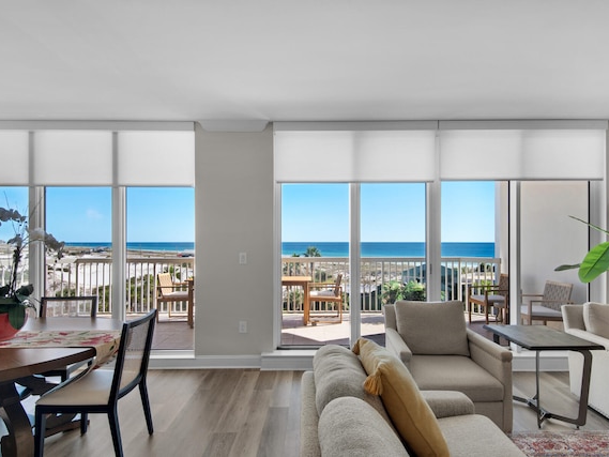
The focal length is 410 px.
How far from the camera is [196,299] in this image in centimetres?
425

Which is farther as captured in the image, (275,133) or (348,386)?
(275,133)

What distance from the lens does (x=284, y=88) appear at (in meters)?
3.35

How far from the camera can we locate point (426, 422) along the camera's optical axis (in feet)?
5.07

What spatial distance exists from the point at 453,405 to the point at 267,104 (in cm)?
285

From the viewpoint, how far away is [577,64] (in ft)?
9.28

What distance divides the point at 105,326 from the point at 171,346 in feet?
6.32

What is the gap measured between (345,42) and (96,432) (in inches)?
124

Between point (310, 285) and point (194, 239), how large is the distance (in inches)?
58.3

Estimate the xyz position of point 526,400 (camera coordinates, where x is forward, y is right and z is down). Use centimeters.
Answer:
(326, 180, 140)

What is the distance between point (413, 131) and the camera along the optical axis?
13.7ft

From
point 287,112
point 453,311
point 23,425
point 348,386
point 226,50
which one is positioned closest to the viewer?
point 348,386

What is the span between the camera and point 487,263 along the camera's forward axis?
4832 millimetres

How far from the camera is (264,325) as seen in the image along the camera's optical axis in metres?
4.26

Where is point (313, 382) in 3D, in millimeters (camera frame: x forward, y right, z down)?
(1877, 40, 713)

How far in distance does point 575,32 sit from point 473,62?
24.1 inches

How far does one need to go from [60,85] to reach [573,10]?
3.59 meters

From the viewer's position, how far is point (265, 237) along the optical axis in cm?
428

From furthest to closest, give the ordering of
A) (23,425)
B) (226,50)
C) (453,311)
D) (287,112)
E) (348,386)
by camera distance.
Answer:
(287,112) → (453,311) → (226,50) → (23,425) → (348,386)

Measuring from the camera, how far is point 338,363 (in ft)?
5.79

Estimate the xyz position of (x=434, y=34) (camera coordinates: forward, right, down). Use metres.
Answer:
(2.45, 0.79, -1.18)

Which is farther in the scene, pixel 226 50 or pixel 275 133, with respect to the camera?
pixel 275 133
